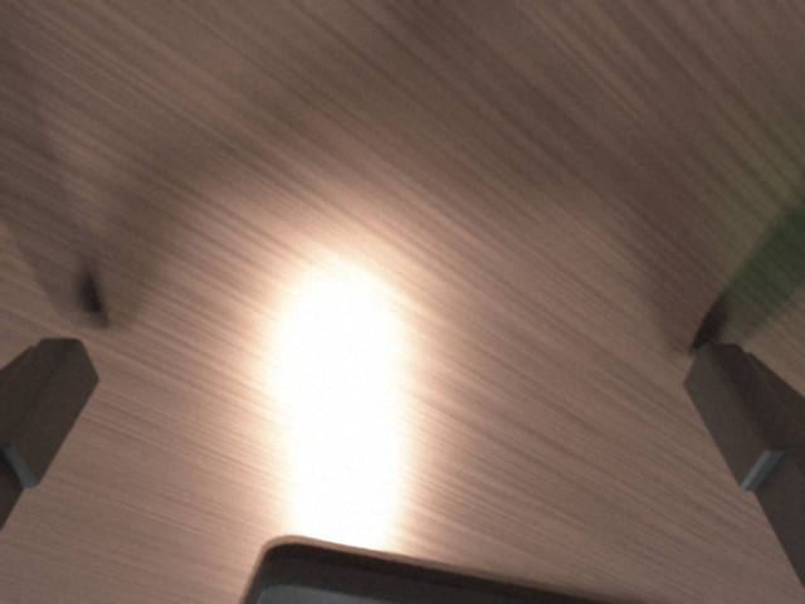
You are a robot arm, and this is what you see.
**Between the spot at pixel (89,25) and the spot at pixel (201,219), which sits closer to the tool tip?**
Closest is the spot at pixel (201,219).

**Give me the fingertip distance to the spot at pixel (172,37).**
That's about 5.9 centimetres.

